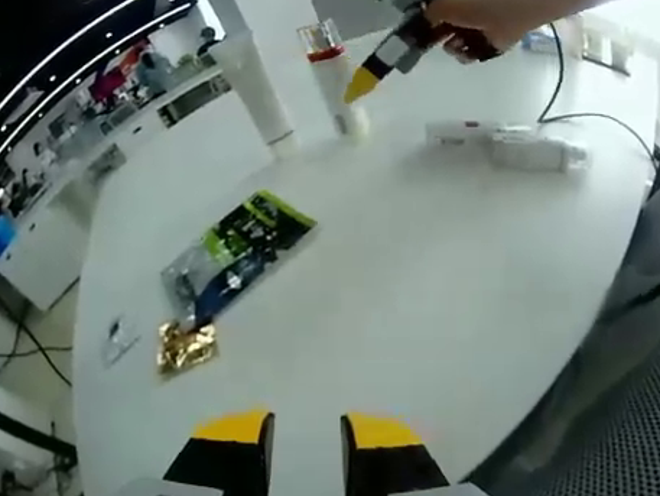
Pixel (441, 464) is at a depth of 12.7 cm.
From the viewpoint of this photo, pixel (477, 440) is 12.9 cm away.
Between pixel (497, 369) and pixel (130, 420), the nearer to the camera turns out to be pixel (497, 369).
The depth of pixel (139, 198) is 52.4 cm.
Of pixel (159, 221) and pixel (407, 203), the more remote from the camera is pixel (159, 221).
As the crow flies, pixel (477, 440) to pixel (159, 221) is 46.6 cm.
